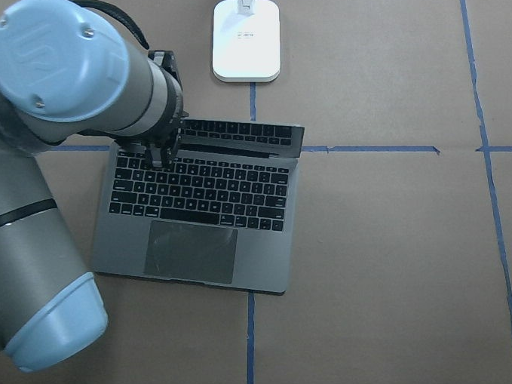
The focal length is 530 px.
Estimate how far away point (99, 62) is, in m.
0.328
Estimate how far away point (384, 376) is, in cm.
76.7
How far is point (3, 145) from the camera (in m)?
0.365
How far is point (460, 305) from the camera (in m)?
0.803
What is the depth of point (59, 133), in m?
0.376
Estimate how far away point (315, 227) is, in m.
0.850
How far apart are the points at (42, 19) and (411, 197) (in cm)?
66.8
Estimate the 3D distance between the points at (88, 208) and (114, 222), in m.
0.063
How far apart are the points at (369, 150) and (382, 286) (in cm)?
23.5
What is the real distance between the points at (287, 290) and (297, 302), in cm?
2.4
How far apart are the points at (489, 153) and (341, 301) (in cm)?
36.6
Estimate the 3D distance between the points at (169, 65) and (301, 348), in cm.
44.8
